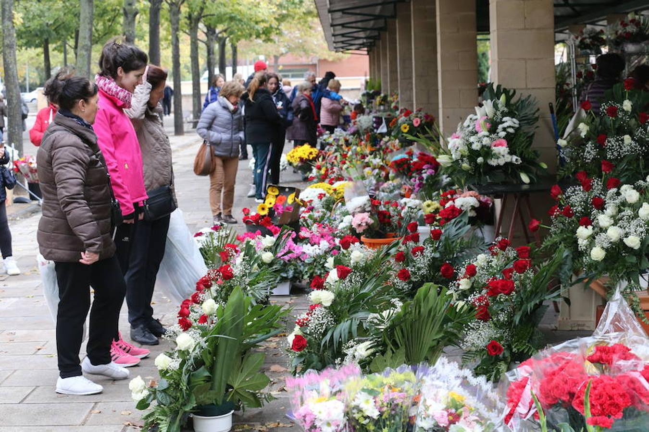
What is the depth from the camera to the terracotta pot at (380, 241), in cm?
759.8
